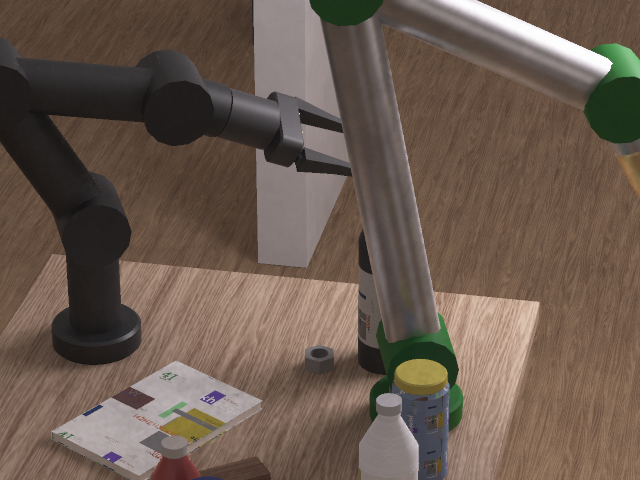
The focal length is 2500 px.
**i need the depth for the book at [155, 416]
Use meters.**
3.23

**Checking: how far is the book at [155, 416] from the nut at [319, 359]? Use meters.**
0.25

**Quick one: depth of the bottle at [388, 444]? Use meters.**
2.89

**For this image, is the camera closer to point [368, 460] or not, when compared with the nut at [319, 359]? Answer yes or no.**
yes

